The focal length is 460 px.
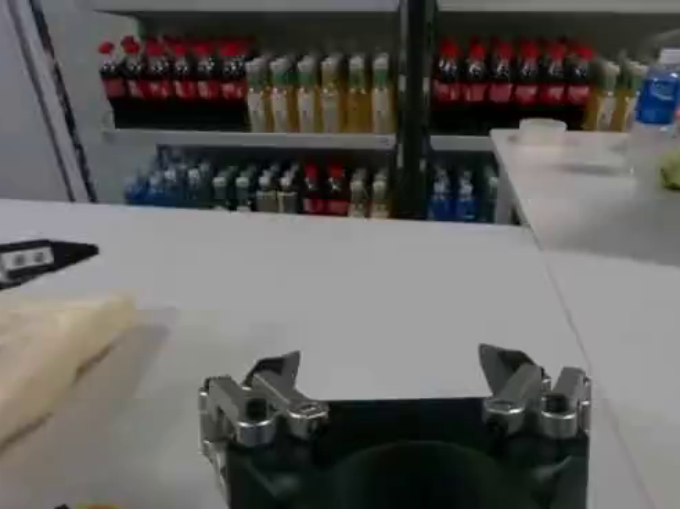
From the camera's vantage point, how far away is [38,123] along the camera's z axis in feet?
7.031

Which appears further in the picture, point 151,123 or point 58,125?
point 58,125

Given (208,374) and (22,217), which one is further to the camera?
(22,217)

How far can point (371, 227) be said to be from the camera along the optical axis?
0.602 m

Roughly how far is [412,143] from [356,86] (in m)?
0.239

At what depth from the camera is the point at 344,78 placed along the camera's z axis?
131.9cm

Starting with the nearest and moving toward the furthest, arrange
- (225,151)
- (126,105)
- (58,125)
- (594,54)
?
(594,54) < (126,105) < (225,151) < (58,125)

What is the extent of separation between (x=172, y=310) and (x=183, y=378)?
3.98 inches

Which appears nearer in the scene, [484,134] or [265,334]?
[265,334]

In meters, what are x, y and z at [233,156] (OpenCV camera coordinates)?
(-0.366, -0.338, 1.637)

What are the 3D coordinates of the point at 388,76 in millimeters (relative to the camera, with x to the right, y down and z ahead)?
(137, -492, 1271)

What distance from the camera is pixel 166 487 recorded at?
278mm

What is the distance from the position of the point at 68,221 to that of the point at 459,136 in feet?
3.158

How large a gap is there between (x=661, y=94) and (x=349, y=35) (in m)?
1.069

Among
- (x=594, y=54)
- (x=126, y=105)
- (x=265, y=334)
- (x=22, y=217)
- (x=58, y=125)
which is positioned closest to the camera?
(x=265, y=334)

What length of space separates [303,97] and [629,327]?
1120 millimetres

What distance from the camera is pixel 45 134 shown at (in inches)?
85.10

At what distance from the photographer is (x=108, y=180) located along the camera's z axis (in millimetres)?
2213

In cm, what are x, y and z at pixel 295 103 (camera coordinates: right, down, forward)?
(-12.4, -43.4, 134.1)

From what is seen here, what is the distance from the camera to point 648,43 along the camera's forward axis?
1.367 m

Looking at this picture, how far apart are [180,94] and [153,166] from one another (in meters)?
0.378

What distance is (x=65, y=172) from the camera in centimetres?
222.1

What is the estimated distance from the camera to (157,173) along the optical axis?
5.044 ft
